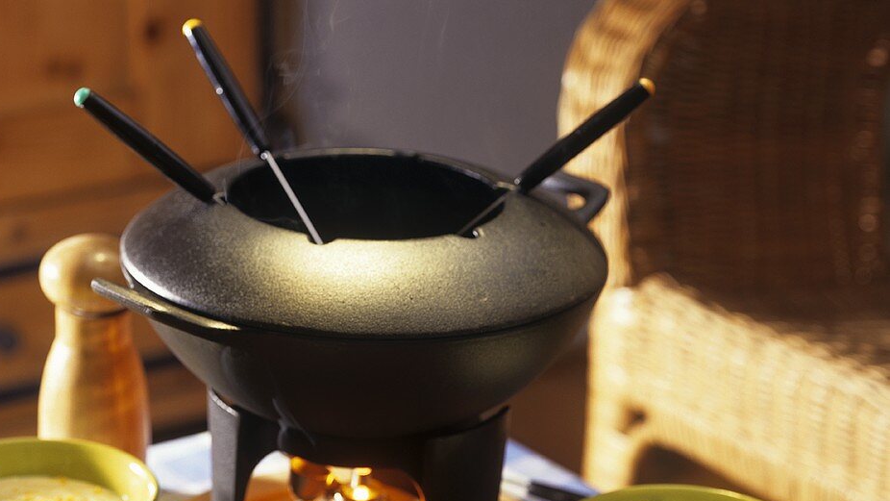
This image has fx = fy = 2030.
(1) Distance of the fondue burner stand at (416, 456) relative to the wooden pepper mill at (90, 352)? No need to be exact.
Solution: 21cm
(2) Which of these two is further from the camera: the wooden pepper mill, the black fondue pot at (365, 288)?
Solution: the wooden pepper mill
(3) What depth would a depth sensor at the camera report for the point at (99, 342)? No need to be exact.
Solution: 108cm
(4) Not the pixel distance, the real one: how far is the point at (358, 417) from the black fondue pot at (365, 288)? No need to be exact.
Solution: 7cm
(5) the depth at the fondue burner stand? No need to be exact.
Solution: 97cm
(6) please estimate depth for the point at (386, 211)
No need to be exact.
Solution: 107cm
(7) If I'm looking through this camera, how far away is the point at (358, 417)? No need to be exact.
Solution: 94cm
